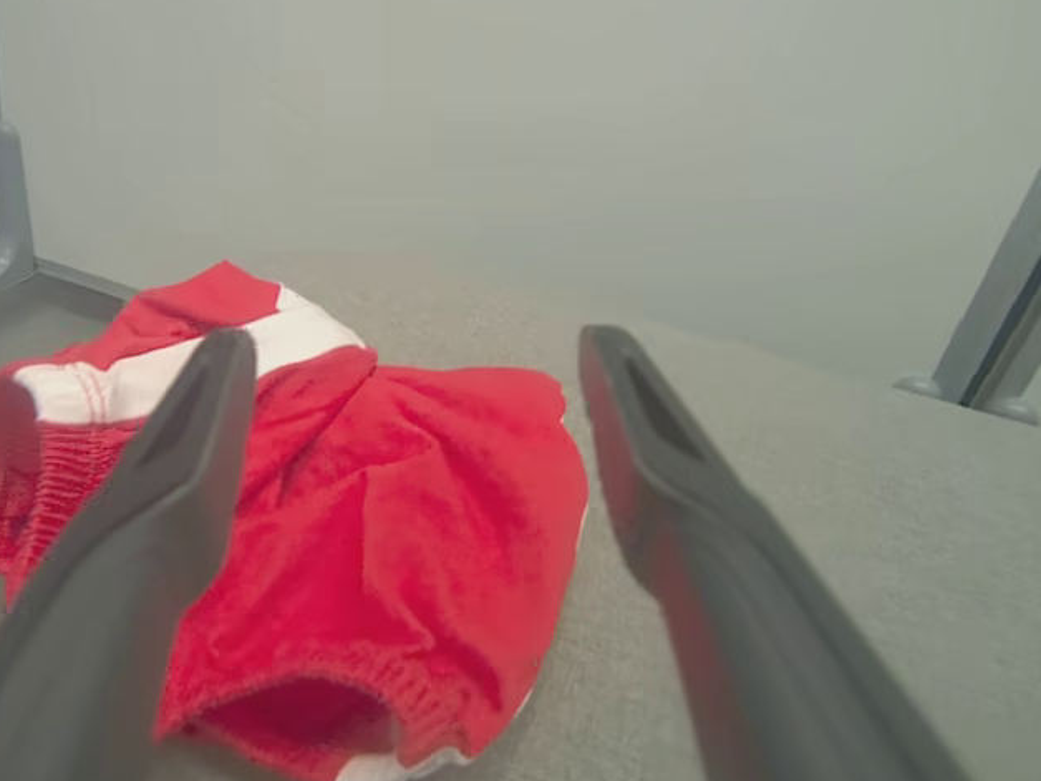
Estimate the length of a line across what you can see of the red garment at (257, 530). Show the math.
Actual size ≈ 12.5 cm
Opposite edges: (187, 732), (332, 319)
Size in the image = √((332 − 187)² + (732 − 319)²) = 438 px
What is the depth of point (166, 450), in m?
0.084
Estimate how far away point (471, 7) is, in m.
0.663
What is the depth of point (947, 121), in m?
0.581
